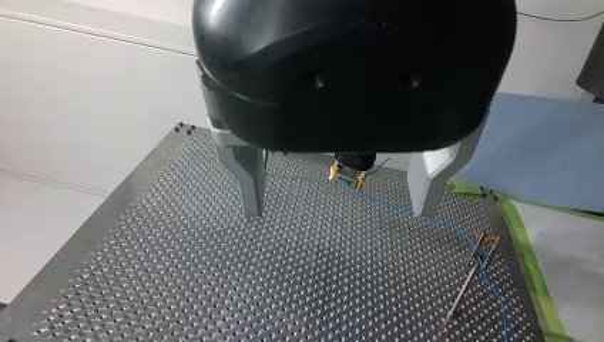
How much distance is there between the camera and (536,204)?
1092mm

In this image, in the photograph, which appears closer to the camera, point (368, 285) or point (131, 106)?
point (368, 285)

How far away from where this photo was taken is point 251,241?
0.772m

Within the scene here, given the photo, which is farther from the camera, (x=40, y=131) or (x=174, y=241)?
(x=40, y=131)

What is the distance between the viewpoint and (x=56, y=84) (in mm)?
1616

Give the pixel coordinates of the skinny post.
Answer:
(462, 291)

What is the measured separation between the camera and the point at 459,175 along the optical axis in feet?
3.671

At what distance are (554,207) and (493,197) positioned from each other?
0.168 m

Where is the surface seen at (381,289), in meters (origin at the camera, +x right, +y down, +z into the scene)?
(0.125, 0.177, 0.728)

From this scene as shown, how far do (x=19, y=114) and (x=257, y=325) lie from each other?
159.6cm

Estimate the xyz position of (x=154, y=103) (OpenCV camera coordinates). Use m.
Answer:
(-0.559, -0.298, 1.595)

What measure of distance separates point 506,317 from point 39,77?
170.6cm

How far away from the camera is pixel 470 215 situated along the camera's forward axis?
976 millimetres

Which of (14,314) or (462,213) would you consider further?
(462,213)

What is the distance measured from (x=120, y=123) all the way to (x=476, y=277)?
4.622ft

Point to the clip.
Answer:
[489, 238]

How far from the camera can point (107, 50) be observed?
1511 mm

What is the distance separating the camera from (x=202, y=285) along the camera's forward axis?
26.30 inches

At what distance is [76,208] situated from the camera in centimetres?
182.6
